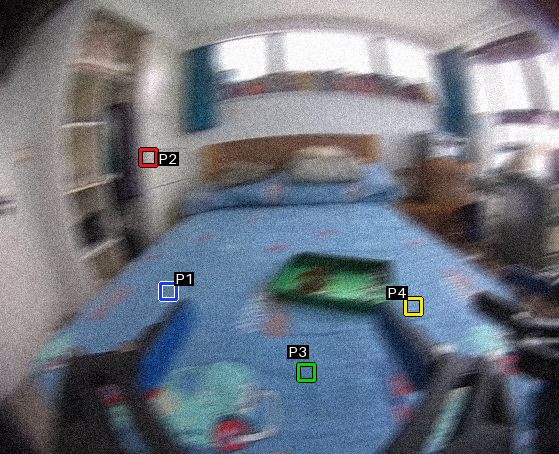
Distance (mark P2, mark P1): 1.22 m
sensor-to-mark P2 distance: 1.27 m
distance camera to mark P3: 0.32 m
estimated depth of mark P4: 0.44 m
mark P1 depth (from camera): 0.58 m
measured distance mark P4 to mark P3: 0.31 m
